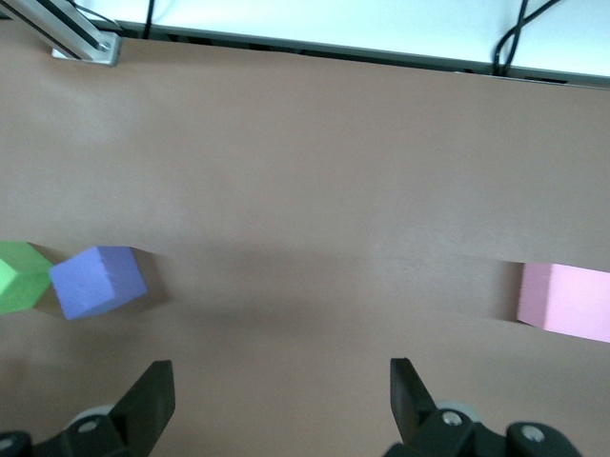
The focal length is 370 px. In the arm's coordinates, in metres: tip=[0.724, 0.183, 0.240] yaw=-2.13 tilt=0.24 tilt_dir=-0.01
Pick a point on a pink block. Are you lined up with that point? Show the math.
Pink block: at (564, 299)
Where the gripper would land: (324, 304)
Error right in the picture ≈ 0.218 m
Error up in the picture ≈ 0.009 m
Picture right, in the arm's axes = (cos(yaw), sin(yaw)) = (cos(-2.13), sin(-2.13)) = (-0.531, -0.848)
Picture up, in the arm's axes = (-sin(yaw), cos(yaw)) = (0.848, -0.531)
Move = error right * picture right + error up * picture up = 0.218 * (-0.531, -0.848) + 0.009 * (0.848, -0.531) = (-0.108, -0.190) m
Goal = tip + move = (0.724, 0.183) + (-0.108, -0.190) = (0.616, -0.007) m
Length of the move = sqrt((-0.108)^2 + (-0.190)^2) = 0.219 m
Lined up (within 0.02 m)? 0.219 >= 0.02, so no
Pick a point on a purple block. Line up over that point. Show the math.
Purple block: at (100, 280)
Where the gripper would land: (324, 304)
Error right in the picture ≈ -0.223 m
Error up in the picture ≈ 0.030 m
Picture right, in the arm's axes = (cos(yaw), sin(yaw)) = (cos(-2.13), sin(-2.13)) = (-0.531, -0.848)
Picture up, in the arm's axes = (-sin(yaw), cos(yaw)) = (0.848, -0.531)
Move = error right * picture right + error up * picture up = -0.223 * (-0.531, -0.848) + 0.030 * (0.848, -0.531) = (0.144, 0.173) m
Goal = tip + move = (0.724, 0.183) + (0.144, 0.173) = (0.868, 0.356) m
Length of the move = sqrt(0.144^2 + 0.173^2) = 0.225 m
Lined up to begin with (within 0.02 m)? 0.225 >= 0.02, so no
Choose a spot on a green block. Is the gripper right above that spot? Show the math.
Green block: at (24, 267)
Where the gripper would land: (324, 304)
Error right in the picture ≈ -0.326 m
Error up in the picture ≈ 0.045 m
Picture right, in the arm's axes = (cos(yaw), sin(yaw)) = (cos(-2.13), sin(-2.13)) = (-0.531, -0.848)
Picture up, in the arm's axes = (-sin(yaw), cos(yaw)) = (0.848, -0.531)
Move = error right * picture right + error up * picture up = -0.326 * (-0.531, -0.848) + 0.045 * (0.848, -0.531) = (0.211, 0.253) m
Goal = tip + move = (0.724, 0.183) + (0.211, 0.253) = (0.935, 0.436) m
Length of the move = sqrt(0.211^2 + 0.253^2) = 0.329 m
Lined up (within 0.02 m)? 0.329 >= 0.02, so no
